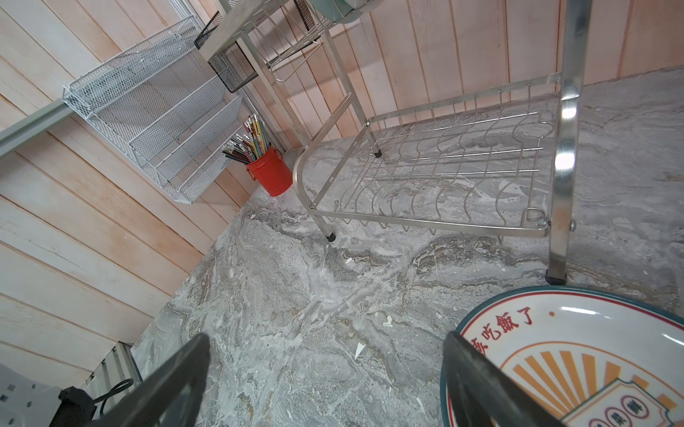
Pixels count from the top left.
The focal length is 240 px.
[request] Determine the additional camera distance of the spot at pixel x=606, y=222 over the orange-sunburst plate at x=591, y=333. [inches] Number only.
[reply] 2.1
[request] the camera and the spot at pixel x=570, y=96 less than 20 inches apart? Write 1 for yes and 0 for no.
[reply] 1
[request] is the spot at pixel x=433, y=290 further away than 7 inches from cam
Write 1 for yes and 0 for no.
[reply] 1
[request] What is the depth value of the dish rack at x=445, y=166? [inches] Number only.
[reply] 16.9
